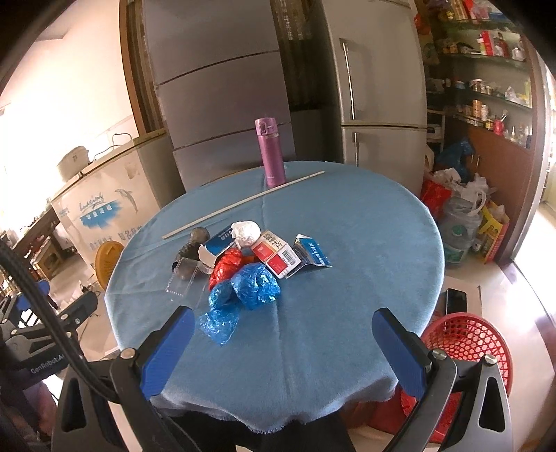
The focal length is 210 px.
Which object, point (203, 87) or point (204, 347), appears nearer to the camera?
point (204, 347)

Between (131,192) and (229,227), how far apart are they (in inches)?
40.45

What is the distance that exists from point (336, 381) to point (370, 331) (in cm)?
8.5

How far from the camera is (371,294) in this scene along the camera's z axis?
309 millimetres

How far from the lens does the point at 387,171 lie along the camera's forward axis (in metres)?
0.982

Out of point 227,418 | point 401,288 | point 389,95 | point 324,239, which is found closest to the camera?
point 227,418

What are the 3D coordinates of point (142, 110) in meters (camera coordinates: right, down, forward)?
(-1.124, -1.095, 1.205)

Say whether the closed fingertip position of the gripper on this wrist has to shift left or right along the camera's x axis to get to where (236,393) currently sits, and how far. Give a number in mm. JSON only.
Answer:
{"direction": "left", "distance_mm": 58}

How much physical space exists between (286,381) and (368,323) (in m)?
0.139

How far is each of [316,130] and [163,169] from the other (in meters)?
1.129

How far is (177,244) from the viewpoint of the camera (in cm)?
50.2

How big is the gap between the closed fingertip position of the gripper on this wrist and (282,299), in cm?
20.8

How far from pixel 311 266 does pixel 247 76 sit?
81.8 cm

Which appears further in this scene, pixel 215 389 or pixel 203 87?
pixel 203 87

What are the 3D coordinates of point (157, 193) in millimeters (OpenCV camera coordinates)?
(-715, -295, 1059)

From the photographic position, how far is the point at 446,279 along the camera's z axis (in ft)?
1.566

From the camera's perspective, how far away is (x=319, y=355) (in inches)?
9.80

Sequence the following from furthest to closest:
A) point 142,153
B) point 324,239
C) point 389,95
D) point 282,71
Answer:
1. point 142,153
2. point 389,95
3. point 282,71
4. point 324,239

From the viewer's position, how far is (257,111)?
77.8 centimetres

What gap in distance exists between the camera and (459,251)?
2.897ft

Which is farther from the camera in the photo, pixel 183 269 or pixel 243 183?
pixel 243 183

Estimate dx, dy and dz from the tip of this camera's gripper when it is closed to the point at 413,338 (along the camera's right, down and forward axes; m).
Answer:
(0.058, 0.005, -0.054)

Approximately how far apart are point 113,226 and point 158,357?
4.968 feet

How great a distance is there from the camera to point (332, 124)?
1.045 meters

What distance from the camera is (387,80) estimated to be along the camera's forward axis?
0.691 metres

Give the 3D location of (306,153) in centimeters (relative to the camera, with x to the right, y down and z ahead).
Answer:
(19.6, -71.8, 155.7)

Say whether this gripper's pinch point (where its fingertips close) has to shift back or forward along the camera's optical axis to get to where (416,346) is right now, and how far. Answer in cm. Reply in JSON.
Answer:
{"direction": "back", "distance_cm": 6.0}
